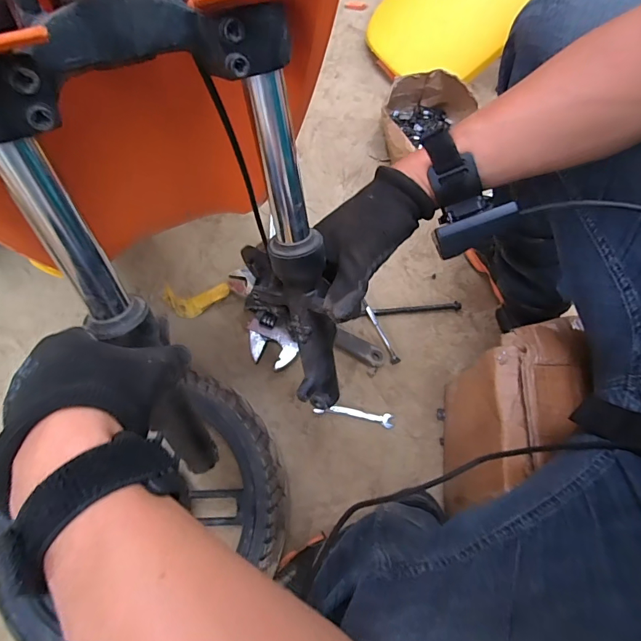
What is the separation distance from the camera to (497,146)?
0.29 metres

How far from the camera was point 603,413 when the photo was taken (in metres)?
0.34

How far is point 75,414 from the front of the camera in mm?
175

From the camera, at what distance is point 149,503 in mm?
163

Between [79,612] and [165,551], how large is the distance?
3.2cm

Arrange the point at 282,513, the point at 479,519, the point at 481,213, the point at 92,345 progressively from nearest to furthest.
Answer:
the point at 92,345 → the point at 479,519 → the point at 481,213 → the point at 282,513

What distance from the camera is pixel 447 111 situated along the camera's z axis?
0.81 metres

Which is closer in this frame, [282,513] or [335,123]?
[282,513]

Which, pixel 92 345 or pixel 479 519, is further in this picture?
pixel 479 519

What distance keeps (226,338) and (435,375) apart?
1.186 ft

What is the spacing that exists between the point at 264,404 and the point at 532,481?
429 millimetres

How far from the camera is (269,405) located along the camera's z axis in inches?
25.93

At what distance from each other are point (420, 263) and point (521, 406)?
333mm

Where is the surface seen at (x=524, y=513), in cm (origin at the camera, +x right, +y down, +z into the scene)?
(13.5, 12.6, 27.2)

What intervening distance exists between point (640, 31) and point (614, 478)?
0.986 ft

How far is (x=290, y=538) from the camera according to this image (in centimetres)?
59.6

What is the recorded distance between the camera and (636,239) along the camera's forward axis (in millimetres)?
349

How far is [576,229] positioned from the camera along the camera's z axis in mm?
386

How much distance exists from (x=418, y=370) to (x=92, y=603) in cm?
58.6

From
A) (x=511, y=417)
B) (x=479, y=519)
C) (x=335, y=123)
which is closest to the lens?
(x=479, y=519)

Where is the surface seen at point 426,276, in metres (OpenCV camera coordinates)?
(0.189, -0.081, 0.714)

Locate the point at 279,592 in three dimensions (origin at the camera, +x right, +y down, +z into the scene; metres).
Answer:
(-0.016, 0.103, 0.160)
